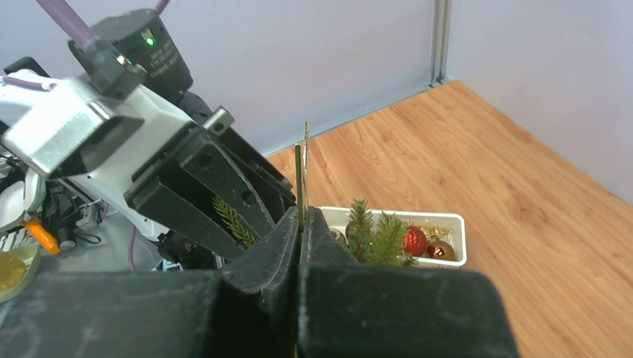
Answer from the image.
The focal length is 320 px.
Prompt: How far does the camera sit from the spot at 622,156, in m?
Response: 0.549 m

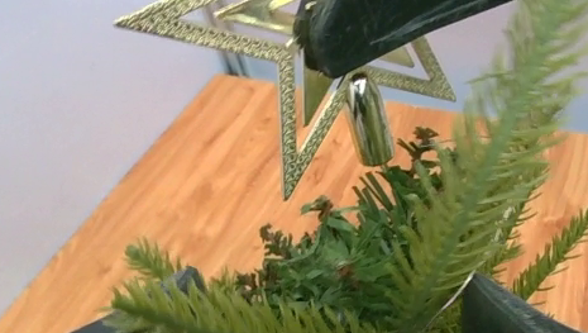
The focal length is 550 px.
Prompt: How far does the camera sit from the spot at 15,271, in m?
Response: 0.694 m

